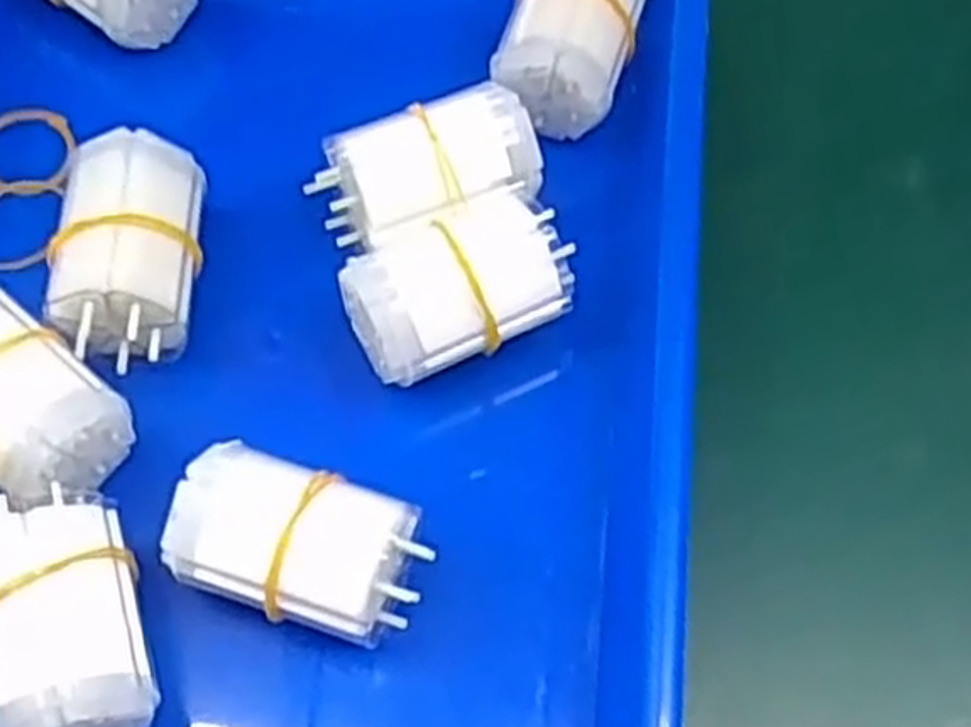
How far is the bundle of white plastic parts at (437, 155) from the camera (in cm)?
35.4
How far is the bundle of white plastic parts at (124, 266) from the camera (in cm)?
33.8
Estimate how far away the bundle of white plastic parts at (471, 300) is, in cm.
33.9
